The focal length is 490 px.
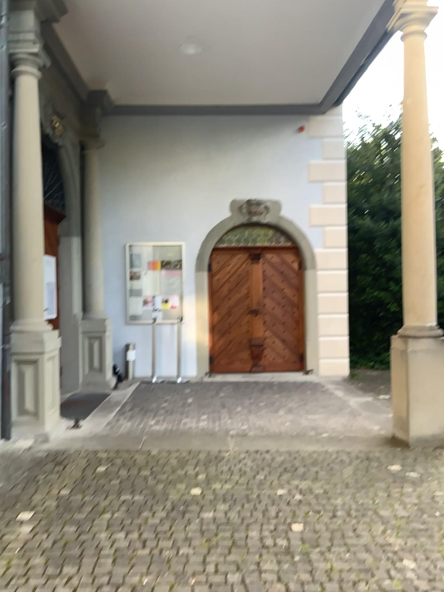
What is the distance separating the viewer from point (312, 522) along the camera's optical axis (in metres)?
3.08

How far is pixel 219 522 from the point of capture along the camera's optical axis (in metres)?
3.07

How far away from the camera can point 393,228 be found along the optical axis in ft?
15.4

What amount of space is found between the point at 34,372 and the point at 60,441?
682 millimetres

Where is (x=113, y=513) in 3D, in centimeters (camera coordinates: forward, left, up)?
(317, 69, -143)

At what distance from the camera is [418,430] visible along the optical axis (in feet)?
13.9

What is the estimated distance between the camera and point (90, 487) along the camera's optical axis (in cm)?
360

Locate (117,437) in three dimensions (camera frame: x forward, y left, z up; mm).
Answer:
(4809, 1002, -1435)

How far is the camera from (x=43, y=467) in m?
4.00

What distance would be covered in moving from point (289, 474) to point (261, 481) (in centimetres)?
29

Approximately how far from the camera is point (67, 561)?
8.43 ft

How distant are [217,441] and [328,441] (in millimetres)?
1074

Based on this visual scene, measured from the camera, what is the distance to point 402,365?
4.17 m

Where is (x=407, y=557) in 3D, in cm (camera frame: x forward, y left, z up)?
(268, -101, -145)

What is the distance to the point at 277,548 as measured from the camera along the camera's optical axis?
2752 millimetres

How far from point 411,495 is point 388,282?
1.96 m
